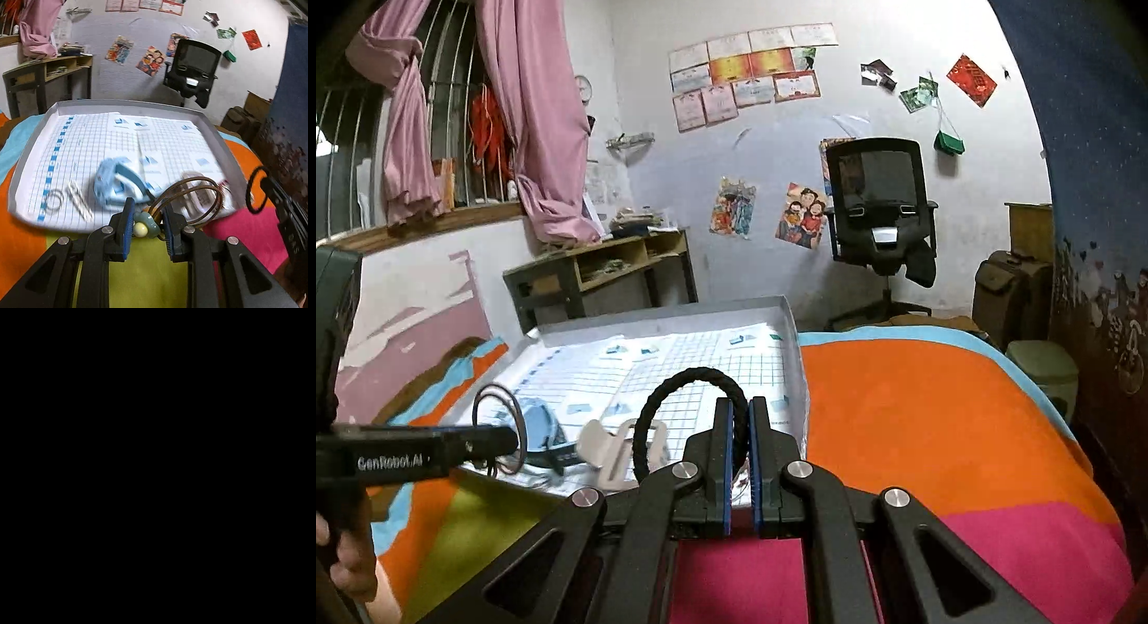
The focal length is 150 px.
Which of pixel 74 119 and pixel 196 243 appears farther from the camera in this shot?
pixel 74 119

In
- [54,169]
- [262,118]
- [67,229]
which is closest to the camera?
[67,229]

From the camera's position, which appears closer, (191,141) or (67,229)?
(67,229)

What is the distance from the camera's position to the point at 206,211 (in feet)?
0.470

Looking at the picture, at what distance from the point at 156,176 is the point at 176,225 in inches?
5.16

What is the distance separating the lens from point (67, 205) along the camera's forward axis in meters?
0.150

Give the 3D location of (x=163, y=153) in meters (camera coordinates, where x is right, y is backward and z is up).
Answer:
(0.016, -0.249, 0.001)

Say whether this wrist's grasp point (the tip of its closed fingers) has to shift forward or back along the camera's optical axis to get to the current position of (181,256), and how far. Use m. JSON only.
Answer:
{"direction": "back", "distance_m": 0.066}

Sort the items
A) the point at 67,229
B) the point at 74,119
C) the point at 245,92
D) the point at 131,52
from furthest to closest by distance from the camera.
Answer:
the point at 245,92 → the point at 131,52 → the point at 74,119 → the point at 67,229

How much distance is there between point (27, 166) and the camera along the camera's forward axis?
6.05 inches

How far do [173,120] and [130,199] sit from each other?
26.6 centimetres

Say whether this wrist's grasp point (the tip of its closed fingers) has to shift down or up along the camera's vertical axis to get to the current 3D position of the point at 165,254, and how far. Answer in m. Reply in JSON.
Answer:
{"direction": "down", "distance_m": 0.083}

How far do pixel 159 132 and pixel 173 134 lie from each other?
29mm

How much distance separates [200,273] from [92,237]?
0.058 metres

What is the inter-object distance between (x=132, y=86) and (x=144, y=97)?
0.753 feet

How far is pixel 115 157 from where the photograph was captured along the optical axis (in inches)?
8.59

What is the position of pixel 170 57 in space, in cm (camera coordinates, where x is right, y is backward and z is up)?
(22.9, -159.8, 125.7)

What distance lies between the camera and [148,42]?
56.73 inches

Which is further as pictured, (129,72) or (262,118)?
(129,72)

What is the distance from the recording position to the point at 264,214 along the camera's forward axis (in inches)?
8.68

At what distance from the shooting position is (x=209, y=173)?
240mm

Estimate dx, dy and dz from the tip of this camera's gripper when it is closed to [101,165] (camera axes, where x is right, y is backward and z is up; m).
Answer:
(-0.056, -0.038, 0.032)

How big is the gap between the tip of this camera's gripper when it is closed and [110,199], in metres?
0.046

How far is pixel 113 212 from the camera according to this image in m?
0.158

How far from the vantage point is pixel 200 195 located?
0.173 m

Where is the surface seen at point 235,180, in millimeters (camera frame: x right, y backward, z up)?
(141, -221, -42)

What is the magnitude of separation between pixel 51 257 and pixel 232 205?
0.226m
